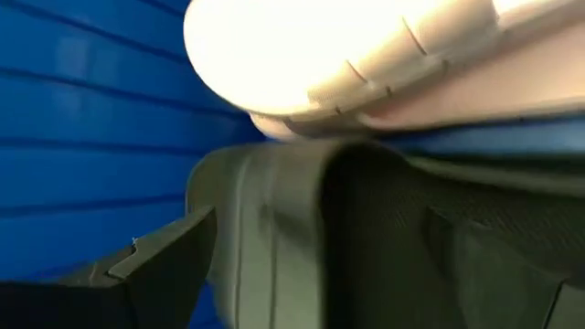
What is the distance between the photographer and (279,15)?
0.120 metres

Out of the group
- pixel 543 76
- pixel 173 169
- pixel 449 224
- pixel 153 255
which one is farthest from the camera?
pixel 173 169

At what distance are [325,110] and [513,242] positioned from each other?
0.251 ft

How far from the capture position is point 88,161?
158 millimetres

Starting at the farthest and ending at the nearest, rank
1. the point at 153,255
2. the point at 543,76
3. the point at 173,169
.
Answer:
the point at 173,169
the point at 543,76
the point at 153,255

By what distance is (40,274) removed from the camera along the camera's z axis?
0.142 m

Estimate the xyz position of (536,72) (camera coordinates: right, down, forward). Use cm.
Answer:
(10.2, -4.0, 12.4)

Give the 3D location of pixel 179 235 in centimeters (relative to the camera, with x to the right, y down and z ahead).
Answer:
(-3.0, 1.8, 7.8)

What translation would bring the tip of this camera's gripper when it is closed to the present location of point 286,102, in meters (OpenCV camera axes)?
(-0.014, -0.046, 0.013)

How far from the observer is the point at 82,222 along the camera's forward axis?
0.511 ft

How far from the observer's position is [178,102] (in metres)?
0.200

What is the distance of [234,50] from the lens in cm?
13.4

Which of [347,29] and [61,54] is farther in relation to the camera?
[61,54]

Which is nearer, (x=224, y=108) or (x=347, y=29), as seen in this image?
(x=347, y=29)

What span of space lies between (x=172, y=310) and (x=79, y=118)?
0.131 meters

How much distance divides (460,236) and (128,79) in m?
0.185

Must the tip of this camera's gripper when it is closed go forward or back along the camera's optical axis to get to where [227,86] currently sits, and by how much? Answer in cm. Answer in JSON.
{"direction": "forward", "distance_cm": 2.8}

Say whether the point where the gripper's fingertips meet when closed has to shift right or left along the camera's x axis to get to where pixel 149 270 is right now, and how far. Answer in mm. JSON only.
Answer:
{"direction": "left", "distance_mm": 42}

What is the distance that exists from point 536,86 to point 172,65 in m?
0.200

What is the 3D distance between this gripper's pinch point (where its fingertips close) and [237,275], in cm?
4.6

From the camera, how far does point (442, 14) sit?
0.089 m

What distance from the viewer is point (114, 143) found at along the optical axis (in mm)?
168

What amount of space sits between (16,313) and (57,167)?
0.140 metres

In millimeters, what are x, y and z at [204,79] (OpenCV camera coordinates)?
(-44, -43, 144)

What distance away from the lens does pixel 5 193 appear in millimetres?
132

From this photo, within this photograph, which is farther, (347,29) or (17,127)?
(17,127)

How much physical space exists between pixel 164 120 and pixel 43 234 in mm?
88
